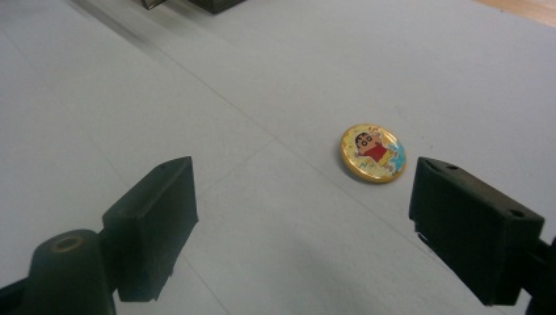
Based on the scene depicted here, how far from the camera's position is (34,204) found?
169mm

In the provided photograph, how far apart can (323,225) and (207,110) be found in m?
0.12

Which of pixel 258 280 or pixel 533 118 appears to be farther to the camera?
pixel 533 118

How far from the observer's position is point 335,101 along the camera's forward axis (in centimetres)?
22.3

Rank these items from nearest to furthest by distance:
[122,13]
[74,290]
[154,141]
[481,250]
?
[74,290]
[481,250]
[154,141]
[122,13]

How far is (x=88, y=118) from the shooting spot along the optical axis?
0.21 meters

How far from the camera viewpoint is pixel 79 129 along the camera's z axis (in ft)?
0.67

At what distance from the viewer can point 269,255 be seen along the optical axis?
0.15 meters

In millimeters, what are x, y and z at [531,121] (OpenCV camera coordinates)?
(193, -27, 214)

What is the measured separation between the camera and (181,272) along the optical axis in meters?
0.15

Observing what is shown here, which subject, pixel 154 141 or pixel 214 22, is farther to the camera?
pixel 214 22

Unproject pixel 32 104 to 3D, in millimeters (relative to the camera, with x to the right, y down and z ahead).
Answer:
(-190, -41, 219)

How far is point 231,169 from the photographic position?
0.18m

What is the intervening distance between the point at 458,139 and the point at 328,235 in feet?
0.40

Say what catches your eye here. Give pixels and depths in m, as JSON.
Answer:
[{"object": "badge", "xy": [373, 152], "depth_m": 0.184}]

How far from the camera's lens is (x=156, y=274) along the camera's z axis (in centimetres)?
7.0

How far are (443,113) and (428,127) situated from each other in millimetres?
22

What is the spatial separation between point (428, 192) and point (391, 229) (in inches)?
3.28
